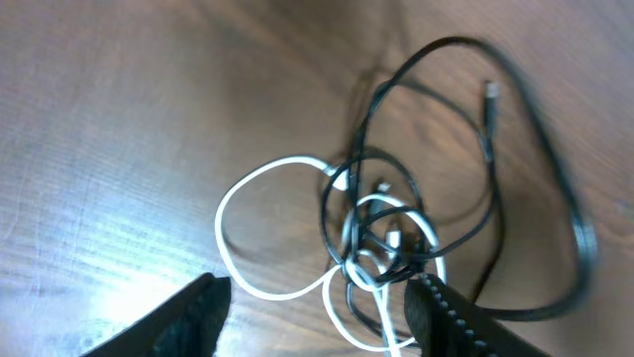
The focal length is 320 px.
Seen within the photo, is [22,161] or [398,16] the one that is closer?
[22,161]

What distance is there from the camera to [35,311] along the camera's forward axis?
0.186 metres

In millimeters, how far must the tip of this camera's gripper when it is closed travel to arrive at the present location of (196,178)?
142

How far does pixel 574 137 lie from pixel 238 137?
344 millimetres

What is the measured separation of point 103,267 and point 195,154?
0.089m

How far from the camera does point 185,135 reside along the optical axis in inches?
8.00

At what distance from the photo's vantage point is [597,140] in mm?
349

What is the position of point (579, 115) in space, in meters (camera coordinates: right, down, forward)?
(0.272, -0.067, 0.334)

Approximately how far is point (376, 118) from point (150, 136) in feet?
0.521

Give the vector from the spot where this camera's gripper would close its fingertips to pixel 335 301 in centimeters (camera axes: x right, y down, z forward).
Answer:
(1.4, 6.5, 16.2)

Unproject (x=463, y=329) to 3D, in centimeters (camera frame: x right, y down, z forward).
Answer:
(3.1, 3.3, 6.9)

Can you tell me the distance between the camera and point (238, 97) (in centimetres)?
21.2

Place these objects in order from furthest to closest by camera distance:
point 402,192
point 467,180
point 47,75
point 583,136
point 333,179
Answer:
point 583,136
point 467,180
point 402,192
point 333,179
point 47,75

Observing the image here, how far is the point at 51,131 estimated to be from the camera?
17.8 cm

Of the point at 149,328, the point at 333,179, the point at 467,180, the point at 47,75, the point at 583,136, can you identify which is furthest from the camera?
the point at 583,136

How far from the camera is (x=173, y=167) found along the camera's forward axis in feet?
0.666

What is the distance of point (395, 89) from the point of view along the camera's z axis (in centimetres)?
25.2

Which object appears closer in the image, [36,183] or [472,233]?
[36,183]

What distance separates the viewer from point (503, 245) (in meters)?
0.318

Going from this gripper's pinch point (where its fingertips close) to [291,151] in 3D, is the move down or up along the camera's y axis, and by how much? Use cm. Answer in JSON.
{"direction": "up", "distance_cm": 5.3}

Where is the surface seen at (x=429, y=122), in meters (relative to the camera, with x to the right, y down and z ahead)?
(0.091, -0.047, 0.267)

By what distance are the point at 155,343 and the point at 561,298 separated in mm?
443

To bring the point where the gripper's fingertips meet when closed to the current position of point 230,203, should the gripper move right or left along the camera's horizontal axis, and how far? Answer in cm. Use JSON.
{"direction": "left", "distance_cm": 6.0}

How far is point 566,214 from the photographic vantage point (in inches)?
13.64

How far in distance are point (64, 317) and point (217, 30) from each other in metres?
0.199

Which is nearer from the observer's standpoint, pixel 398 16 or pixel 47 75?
pixel 47 75

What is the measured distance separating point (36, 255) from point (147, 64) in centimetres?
12.7
